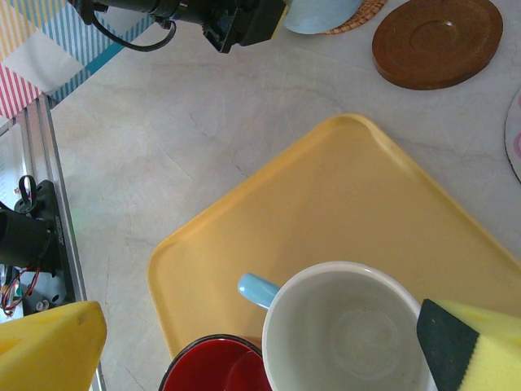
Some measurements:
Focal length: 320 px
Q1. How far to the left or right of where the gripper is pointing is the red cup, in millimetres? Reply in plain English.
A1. For the red cup: 29 millimeters left.

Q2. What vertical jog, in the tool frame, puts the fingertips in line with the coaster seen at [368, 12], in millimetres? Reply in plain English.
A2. Shift 100 millimeters up.

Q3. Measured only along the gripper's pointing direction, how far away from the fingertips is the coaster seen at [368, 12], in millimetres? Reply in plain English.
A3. About 337 millimeters, forward only.

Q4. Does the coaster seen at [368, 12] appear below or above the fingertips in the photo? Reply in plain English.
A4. The coaster seen at [368, 12] appears above the fingertips in the photo.

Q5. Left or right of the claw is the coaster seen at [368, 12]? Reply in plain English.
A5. Right for the coaster seen at [368, 12].

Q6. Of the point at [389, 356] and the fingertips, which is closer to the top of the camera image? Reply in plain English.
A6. The fingertips are closer to the top edge than the point at [389, 356].

